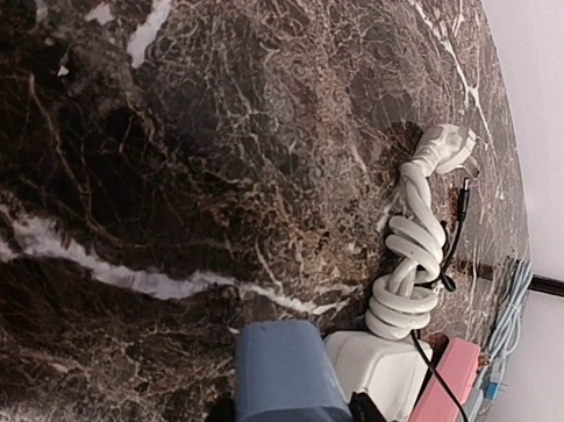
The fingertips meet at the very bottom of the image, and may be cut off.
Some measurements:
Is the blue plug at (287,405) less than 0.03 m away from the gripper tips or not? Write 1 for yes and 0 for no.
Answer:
1
